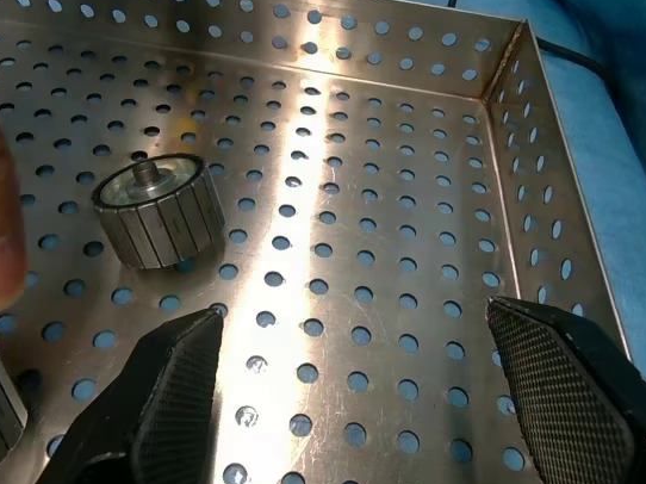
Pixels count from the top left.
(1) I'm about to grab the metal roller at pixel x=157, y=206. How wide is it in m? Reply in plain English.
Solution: The width across the metal roller at pixel x=157, y=206 works out to 0.033 m.
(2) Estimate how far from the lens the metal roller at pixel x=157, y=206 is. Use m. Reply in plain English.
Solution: The estimated depth of the metal roller at pixel x=157, y=206 from the camera is 0.127 m.
